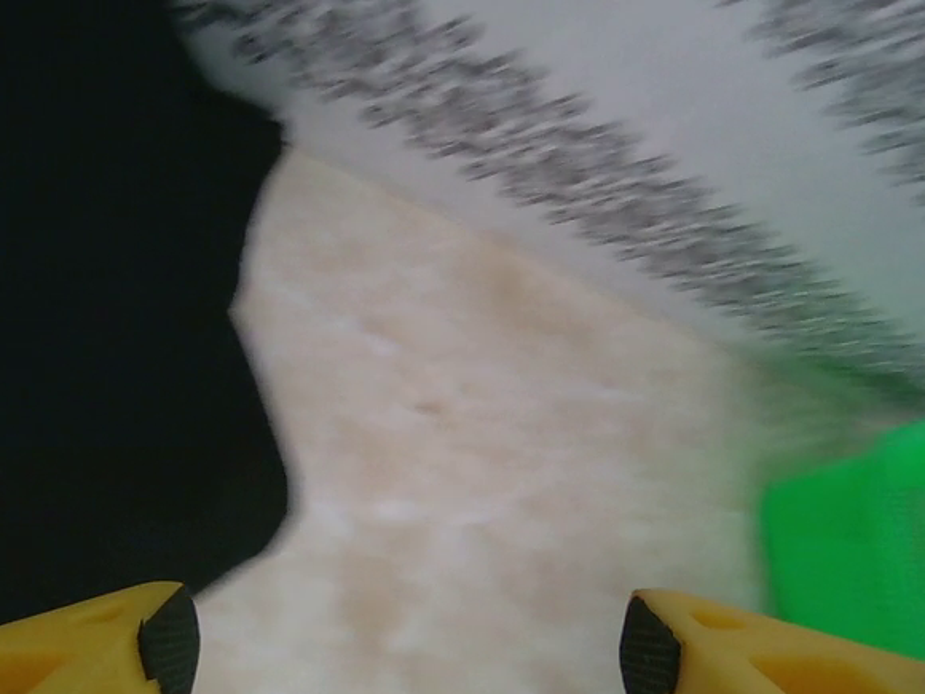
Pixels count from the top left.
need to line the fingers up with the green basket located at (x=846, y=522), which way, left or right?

right

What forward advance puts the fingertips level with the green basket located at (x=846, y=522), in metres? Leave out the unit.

0.259

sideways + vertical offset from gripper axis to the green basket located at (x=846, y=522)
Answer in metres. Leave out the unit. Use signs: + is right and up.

[0.286, -0.184]

